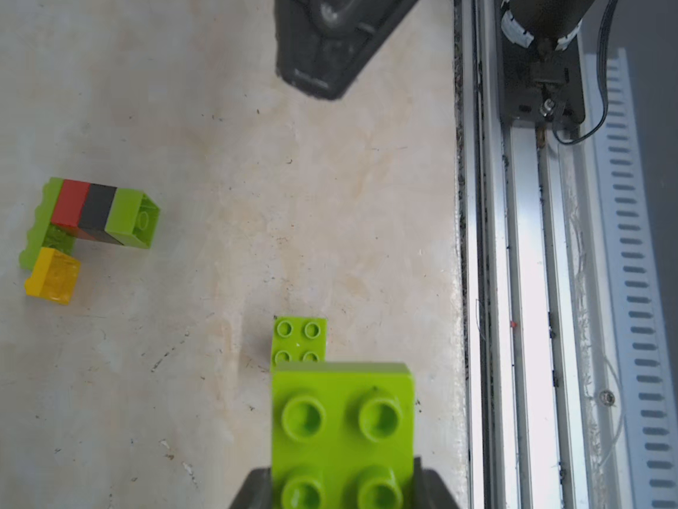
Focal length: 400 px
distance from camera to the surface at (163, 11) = 35.1 cm
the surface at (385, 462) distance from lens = 8.0 cm
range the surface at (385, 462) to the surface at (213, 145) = 29.1 cm
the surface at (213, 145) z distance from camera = 32.0 cm
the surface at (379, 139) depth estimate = 33.3 cm
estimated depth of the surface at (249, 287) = 29.1 cm
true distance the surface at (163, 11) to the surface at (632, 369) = 46.9 cm
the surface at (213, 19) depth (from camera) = 35.2 cm
